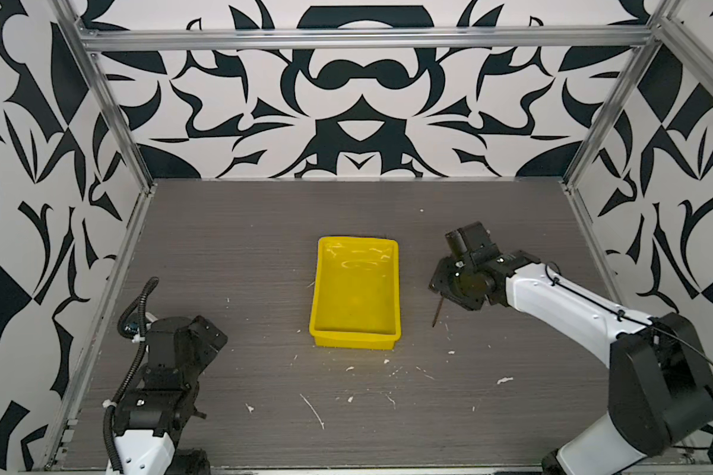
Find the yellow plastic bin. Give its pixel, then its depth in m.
(354, 304), 0.992 m
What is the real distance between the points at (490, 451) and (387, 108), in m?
0.775
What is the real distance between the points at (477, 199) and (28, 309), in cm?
105.6
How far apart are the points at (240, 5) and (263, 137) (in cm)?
34.0
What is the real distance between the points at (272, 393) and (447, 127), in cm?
77.0
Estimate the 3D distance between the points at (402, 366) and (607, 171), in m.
0.724
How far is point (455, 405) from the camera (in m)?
0.853
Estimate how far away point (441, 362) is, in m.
0.911
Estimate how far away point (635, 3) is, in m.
0.918
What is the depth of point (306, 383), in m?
0.885
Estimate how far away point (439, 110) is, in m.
1.125
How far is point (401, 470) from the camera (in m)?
0.783
